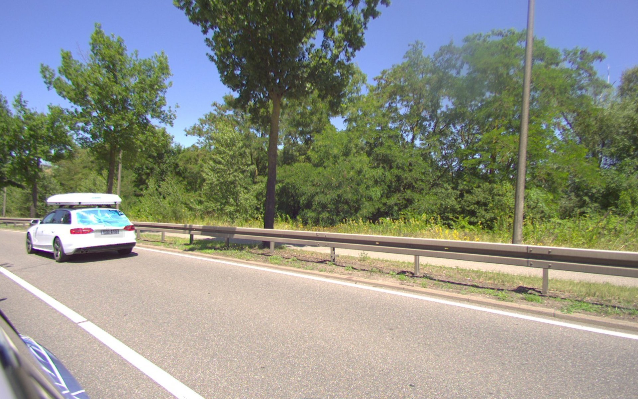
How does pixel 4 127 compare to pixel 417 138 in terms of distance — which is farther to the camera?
pixel 4 127

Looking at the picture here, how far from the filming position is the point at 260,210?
1122 inches

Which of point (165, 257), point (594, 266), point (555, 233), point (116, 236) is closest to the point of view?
point (594, 266)

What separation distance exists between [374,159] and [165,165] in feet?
104

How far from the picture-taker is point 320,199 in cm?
1784

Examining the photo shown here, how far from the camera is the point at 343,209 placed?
64.6ft

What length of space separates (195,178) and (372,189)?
22.4m

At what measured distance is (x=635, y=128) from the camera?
17.0 meters

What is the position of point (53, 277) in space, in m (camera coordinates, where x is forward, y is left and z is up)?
(6.90, 5.41, -1.59)

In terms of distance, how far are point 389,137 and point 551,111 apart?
848cm

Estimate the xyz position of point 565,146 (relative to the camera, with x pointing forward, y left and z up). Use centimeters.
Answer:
(1734, -1314, 262)

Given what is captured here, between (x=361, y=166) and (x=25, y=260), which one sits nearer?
(x=25, y=260)

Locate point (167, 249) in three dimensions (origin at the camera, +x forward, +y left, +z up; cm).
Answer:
(1048, 463, -158)

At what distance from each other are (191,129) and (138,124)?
1096cm

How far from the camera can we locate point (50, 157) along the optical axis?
23.1 meters

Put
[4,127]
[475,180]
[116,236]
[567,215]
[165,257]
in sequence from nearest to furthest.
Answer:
[116,236] → [165,257] → [475,180] → [567,215] → [4,127]

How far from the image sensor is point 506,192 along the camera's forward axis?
13904 millimetres

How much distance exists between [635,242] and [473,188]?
8.24 metres

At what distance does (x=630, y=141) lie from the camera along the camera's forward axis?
16824 millimetres

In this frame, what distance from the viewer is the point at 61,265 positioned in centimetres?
828

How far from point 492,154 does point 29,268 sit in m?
19.8

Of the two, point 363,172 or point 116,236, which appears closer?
point 116,236

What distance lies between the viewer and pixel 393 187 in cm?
2048
